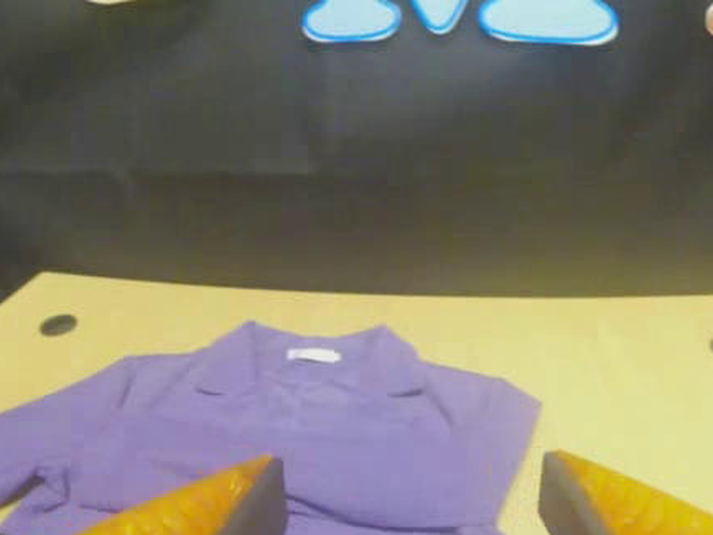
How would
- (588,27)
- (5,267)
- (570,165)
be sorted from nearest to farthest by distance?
(588,27) → (570,165) → (5,267)

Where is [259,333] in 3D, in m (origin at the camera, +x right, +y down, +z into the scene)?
(-0.107, 0.082, 0.571)

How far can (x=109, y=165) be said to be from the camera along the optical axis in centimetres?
65.0

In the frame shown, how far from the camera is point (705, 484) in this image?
0.313 m

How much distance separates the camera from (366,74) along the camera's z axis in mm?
536

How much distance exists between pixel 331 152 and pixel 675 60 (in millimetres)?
410

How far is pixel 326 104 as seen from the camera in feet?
1.838

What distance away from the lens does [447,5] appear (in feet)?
1.575

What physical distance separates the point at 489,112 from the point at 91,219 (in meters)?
0.565

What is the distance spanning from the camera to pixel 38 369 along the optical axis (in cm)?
51.3

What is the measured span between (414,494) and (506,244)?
14.44 inches

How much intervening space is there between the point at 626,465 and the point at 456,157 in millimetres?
393

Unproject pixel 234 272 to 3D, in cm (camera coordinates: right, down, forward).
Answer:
(-16.1, 0.9, 68.7)

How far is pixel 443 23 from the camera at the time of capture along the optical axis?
1.607ft

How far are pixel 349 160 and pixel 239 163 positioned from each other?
5.38 inches

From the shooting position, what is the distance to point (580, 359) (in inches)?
19.61

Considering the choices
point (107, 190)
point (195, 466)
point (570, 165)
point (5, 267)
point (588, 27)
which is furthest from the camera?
point (5, 267)

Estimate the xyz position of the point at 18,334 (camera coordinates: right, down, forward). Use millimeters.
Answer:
(-432, 102, 571)

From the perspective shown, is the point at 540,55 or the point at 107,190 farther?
the point at 107,190

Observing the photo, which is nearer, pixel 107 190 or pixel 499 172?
pixel 499 172

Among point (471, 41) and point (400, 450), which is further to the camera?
point (471, 41)

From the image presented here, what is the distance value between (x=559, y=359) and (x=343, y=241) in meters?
0.295

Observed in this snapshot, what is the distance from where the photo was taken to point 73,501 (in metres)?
0.322
